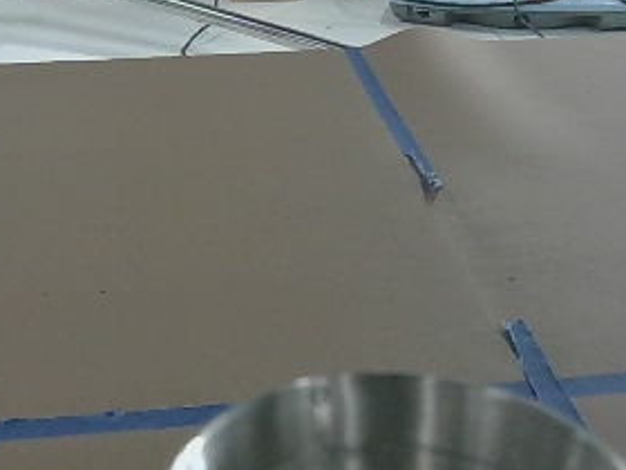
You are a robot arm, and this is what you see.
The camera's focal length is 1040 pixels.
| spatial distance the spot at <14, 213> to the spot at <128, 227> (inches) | 2.2 |
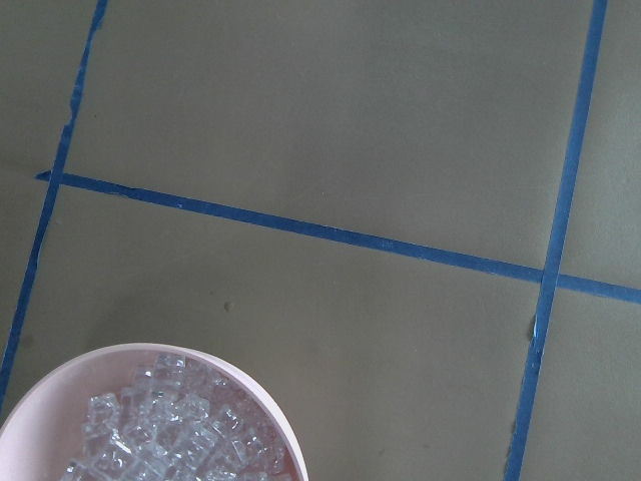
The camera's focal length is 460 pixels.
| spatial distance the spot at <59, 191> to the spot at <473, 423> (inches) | 15.0 |
